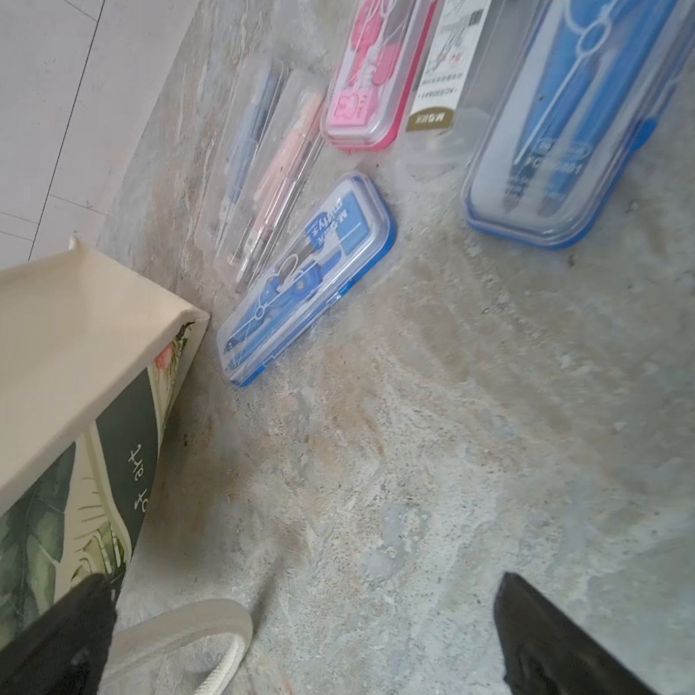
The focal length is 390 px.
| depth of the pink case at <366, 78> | 20.6 cm |
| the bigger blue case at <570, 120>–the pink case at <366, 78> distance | 11.0 cm |
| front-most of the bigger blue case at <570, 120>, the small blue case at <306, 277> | The bigger blue case |
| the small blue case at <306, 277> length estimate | 15.4 cm |
